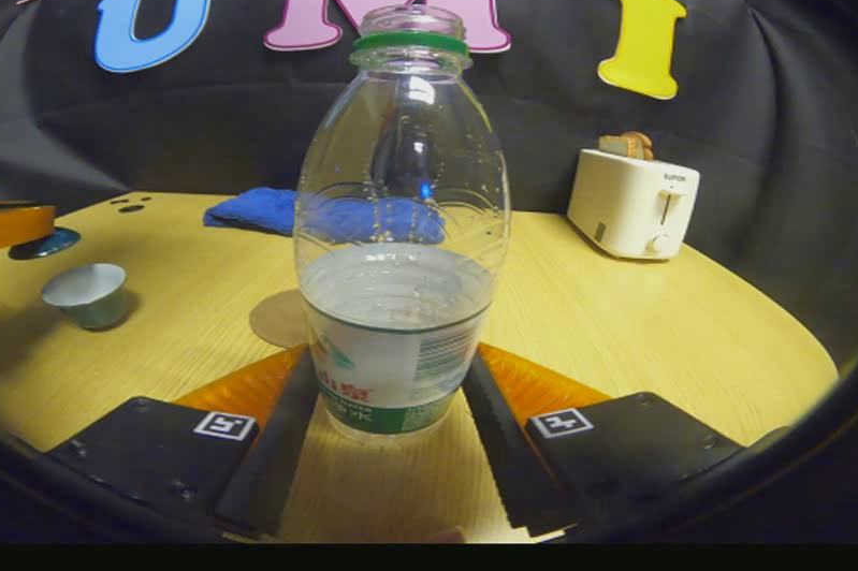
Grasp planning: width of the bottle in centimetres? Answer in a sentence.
A grasp on the bottle requires a jaw opening of about 6.1 centimeters.
